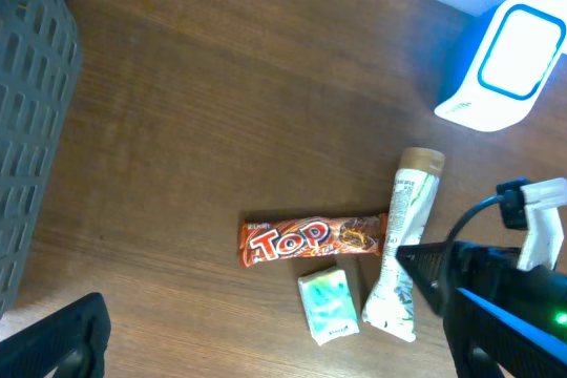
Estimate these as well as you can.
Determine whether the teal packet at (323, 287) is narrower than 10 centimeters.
yes
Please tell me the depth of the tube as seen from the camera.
~37.5 centimeters
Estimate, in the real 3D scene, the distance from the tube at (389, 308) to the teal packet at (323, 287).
~7.4 centimeters
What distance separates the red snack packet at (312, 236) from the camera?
~39.0 centimeters
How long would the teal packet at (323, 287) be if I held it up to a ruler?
~7.7 centimeters
